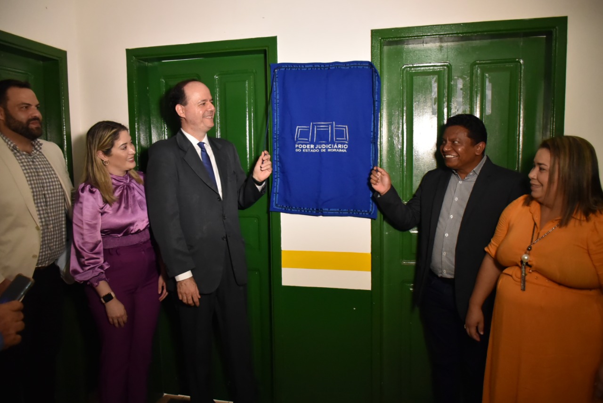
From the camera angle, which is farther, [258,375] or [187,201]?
[258,375]

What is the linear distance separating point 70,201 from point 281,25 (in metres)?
1.73

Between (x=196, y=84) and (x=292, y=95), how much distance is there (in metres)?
0.60

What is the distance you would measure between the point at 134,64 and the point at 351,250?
6.53ft

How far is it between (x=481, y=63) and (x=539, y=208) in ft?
3.44

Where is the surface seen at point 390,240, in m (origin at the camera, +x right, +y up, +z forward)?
(0.60, -0.26, 2.51)

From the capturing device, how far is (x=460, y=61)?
2.34 m

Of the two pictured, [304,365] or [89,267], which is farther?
[304,365]

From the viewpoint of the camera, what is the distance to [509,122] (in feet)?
7.61

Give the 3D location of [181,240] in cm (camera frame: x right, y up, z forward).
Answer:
(-68, -22, 210)

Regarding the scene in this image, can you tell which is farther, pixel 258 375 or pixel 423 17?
pixel 258 375

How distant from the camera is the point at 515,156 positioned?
2324 millimetres

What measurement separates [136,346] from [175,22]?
2.11 m

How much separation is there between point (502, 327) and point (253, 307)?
162 centimetres

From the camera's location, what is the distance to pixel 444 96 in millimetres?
2375

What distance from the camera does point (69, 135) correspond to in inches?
104

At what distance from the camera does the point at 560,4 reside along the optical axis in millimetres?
2125

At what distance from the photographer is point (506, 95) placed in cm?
231

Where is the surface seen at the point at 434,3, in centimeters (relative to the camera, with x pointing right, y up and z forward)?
(79, 118, 224)

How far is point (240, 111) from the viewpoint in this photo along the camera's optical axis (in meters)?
2.62

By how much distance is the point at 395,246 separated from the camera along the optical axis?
8.22ft
